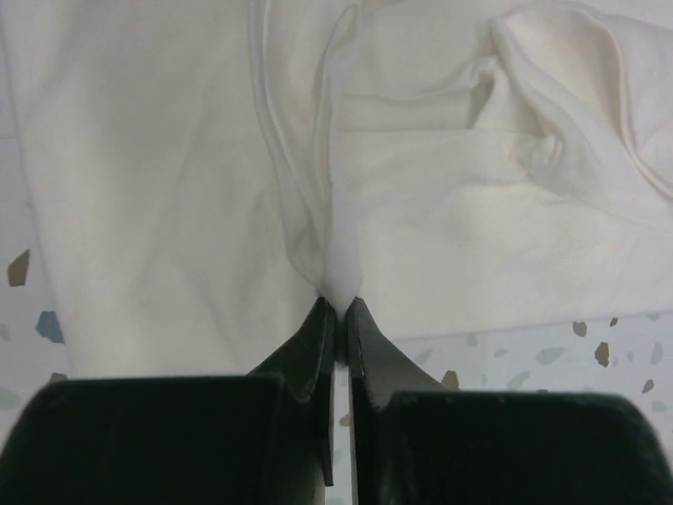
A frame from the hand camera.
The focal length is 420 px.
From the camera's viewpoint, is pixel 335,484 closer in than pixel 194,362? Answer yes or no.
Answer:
no
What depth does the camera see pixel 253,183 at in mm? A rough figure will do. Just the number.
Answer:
191
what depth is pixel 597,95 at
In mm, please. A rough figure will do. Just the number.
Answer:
212
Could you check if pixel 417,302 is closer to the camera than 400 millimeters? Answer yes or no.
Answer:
yes
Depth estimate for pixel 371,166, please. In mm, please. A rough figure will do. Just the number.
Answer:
197
